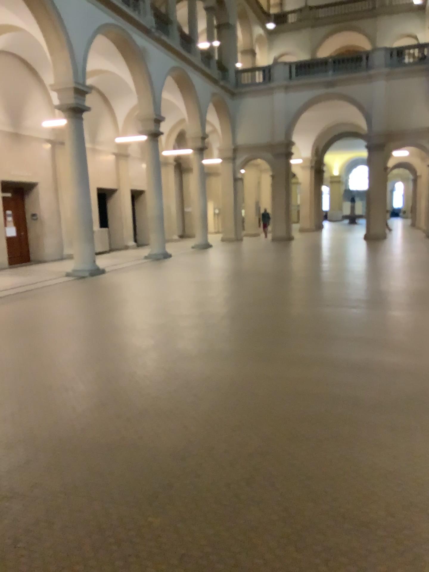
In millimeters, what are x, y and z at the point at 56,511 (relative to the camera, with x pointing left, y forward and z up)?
(824, 2465, -1212)

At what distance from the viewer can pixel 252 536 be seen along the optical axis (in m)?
2.25

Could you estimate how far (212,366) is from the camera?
4.62 m

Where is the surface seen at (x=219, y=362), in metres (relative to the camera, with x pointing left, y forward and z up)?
(-0.05, 4.73, -0.83)

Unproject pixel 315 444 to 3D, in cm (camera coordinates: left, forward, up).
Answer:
(-66, 307, -108)

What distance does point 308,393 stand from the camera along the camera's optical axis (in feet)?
12.9

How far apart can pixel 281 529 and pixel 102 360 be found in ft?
9.81

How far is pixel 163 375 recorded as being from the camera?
4406 millimetres

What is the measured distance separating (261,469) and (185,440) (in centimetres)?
61

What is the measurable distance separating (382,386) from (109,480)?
7.88 ft

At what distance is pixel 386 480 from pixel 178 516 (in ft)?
3.87

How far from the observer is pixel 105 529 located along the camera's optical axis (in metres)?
2.32

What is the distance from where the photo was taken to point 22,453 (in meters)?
3.08

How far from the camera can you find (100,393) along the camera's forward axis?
13.3ft

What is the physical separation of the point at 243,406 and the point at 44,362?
7.44 feet

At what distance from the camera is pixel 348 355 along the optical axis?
4820mm

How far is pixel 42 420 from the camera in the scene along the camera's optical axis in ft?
11.7
